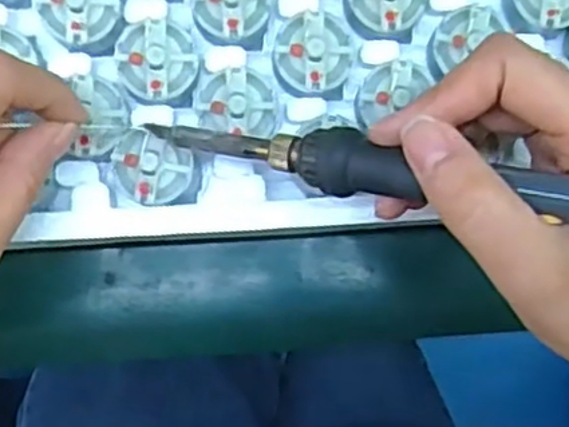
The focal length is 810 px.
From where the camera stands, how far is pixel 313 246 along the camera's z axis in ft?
1.167

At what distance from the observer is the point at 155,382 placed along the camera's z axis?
467mm

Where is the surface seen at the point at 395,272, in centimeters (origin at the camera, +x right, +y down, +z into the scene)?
(5.0, 2.7, 35.8)

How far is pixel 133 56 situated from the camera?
31.7cm

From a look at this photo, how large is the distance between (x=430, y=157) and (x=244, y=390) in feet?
0.938

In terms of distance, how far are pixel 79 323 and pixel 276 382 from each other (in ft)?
0.591

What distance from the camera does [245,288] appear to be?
0.357m

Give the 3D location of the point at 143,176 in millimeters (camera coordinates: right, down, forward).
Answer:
(-53, -14, 313)

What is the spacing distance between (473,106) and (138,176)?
0.431 feet

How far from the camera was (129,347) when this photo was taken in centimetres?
36.3

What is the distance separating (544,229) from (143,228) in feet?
0.506

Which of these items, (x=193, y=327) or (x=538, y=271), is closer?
(x=538, y=271)

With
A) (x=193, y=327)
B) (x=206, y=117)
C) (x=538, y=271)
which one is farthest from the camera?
(x=193, y=327)

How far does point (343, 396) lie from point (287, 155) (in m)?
0.279

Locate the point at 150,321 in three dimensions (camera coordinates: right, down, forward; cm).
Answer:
(-5.9, 4.8, 35.8)

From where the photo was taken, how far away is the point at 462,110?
0.249 m

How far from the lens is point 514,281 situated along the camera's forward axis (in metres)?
0.237

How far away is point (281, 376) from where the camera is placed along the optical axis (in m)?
0.518

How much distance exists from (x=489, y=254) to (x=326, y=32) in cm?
12.6

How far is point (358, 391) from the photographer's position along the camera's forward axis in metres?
0.521

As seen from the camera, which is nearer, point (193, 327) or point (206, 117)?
point (206, 117)

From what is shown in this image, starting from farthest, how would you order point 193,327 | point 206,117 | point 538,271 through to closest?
point 193,327
point 206,117
point 538,271
